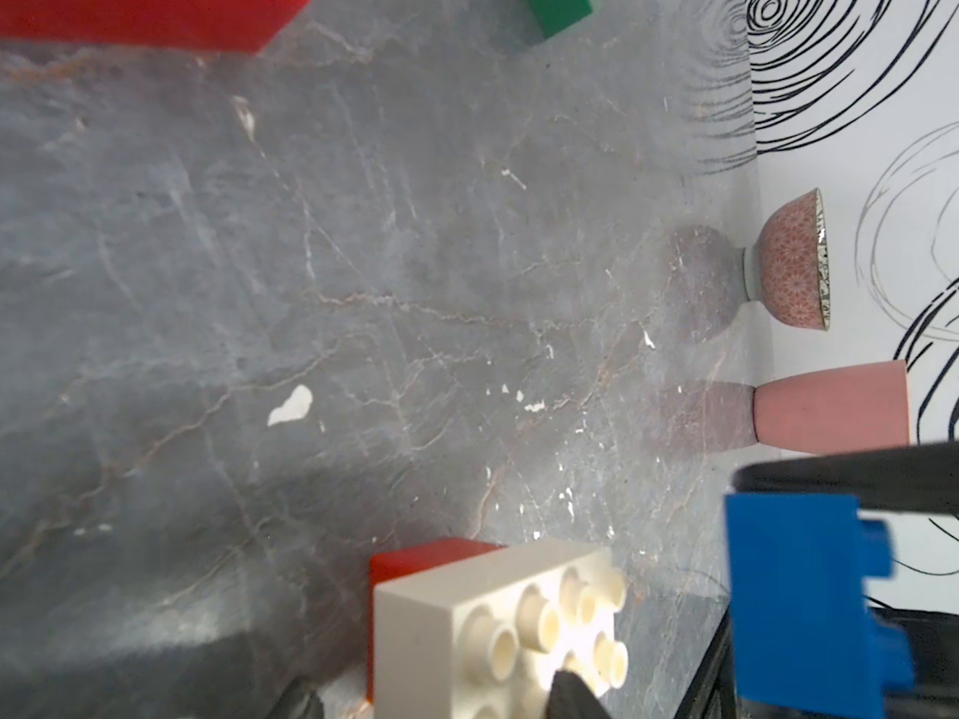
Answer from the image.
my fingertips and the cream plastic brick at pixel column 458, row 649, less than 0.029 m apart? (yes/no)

Yes

